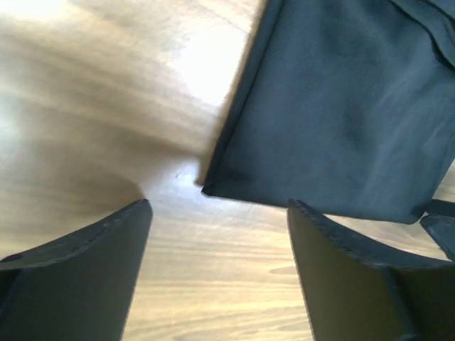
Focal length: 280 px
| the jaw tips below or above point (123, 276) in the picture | above |
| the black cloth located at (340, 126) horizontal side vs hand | right |
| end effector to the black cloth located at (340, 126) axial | 2.8 inches |
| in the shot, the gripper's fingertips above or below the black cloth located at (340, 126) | below |
